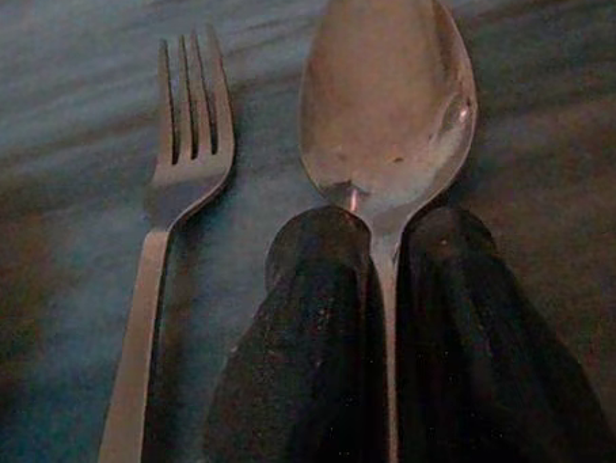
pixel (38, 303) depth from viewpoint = 13.2 cm.
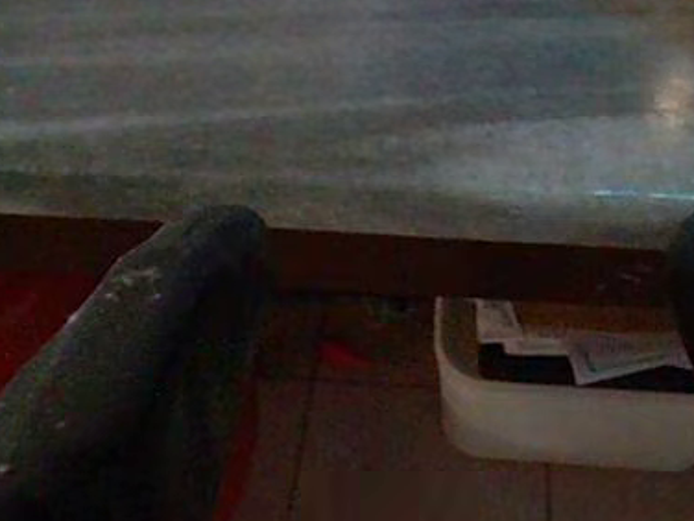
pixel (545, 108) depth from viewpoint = 17.9 cm.
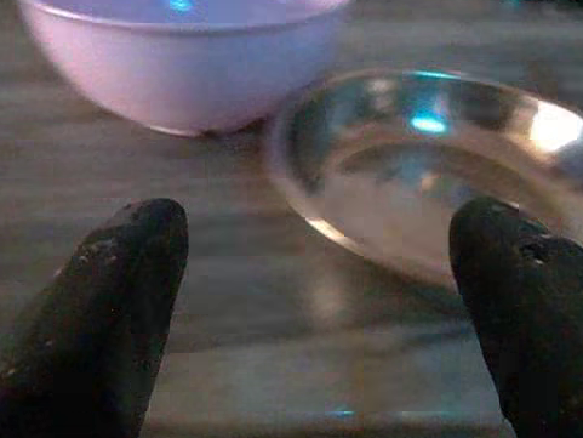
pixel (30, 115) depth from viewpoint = 26.2 cm.
